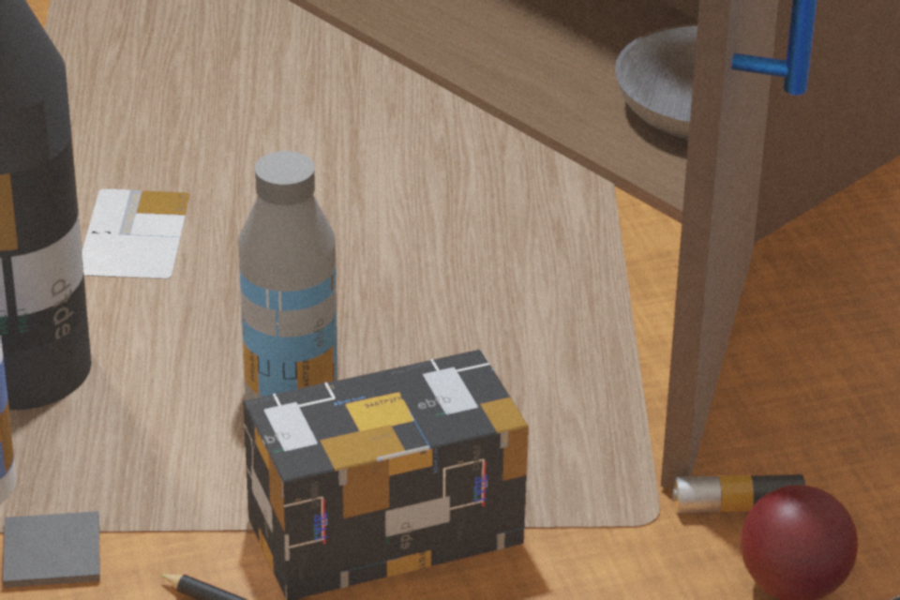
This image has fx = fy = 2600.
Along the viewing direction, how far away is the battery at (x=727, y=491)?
131 centimeters

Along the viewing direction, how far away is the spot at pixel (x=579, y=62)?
165 centimeters

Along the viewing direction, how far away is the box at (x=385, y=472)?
124 centimeters

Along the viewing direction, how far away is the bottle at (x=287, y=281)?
132 centimeters

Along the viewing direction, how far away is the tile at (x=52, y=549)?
128 centimeters

